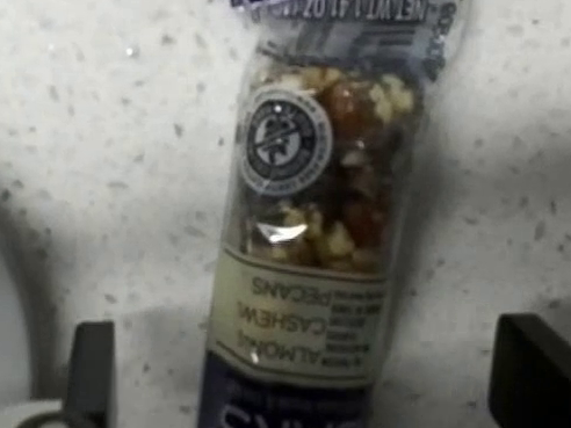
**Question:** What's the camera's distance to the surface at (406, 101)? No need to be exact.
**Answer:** around 16cm

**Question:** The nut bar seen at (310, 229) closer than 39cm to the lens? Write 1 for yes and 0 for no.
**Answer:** 1

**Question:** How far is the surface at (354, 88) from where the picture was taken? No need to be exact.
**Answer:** around 16cm

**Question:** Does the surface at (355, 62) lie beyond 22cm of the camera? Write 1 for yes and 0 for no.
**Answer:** 0

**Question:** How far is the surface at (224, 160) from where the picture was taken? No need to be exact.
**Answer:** around 18cm

